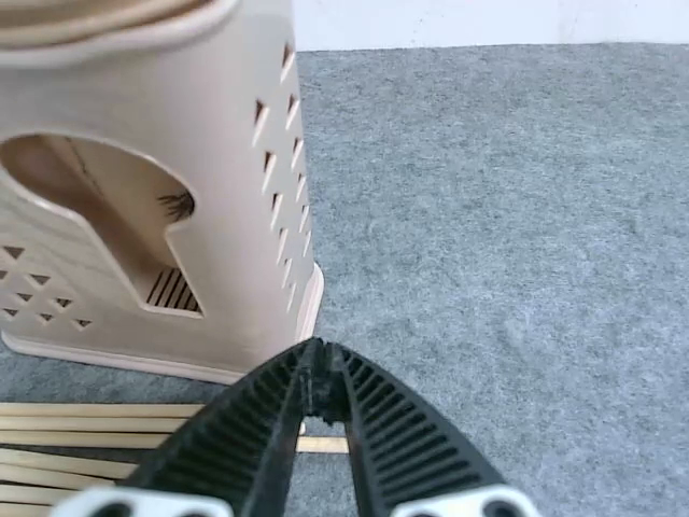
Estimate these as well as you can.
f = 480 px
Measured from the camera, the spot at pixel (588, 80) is 38.3 centimeters away.
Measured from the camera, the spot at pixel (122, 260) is 15.8 centimeters away.
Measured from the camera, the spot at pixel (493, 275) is 25.0 centimeters away.
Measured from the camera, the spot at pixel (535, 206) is 28.5 centimeters away.
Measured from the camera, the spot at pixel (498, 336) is 22.5 centimeters away.
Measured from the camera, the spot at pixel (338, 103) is 36.0 centimeters away.
